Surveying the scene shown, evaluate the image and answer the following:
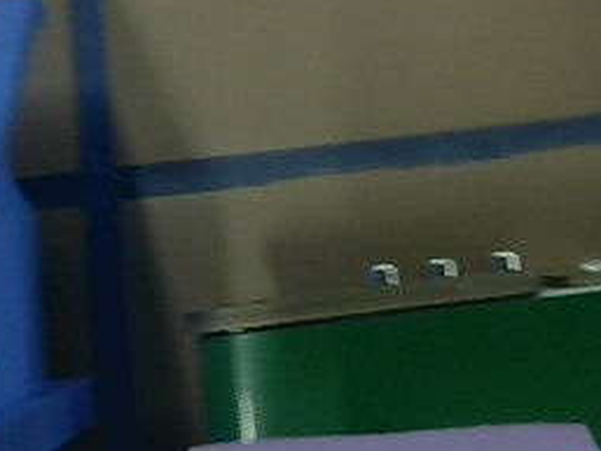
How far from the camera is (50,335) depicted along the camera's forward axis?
32.2cm

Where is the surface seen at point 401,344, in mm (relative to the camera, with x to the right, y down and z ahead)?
(24, 28, 254)

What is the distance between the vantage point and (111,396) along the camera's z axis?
1.057 feet

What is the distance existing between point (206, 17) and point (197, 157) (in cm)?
4.3

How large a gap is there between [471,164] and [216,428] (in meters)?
0.116

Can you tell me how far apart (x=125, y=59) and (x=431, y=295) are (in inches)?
4.95

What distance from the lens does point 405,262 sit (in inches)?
12.65

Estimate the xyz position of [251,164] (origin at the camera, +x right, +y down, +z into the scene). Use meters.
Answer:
(-0.015, -0.018, 0.323)

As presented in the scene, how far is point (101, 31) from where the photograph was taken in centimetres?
32.6

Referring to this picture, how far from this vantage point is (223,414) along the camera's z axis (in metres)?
0.257

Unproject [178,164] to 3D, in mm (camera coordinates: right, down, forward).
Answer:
(-36, -18, 324)

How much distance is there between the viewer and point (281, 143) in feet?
1.057

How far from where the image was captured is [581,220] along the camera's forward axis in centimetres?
32.1

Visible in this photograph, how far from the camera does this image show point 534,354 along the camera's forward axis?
25.4 centimetres

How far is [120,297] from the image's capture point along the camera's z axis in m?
0.323

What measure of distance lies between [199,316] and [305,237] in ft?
0.220

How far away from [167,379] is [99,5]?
0.114 meters

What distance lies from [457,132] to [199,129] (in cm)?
7.7
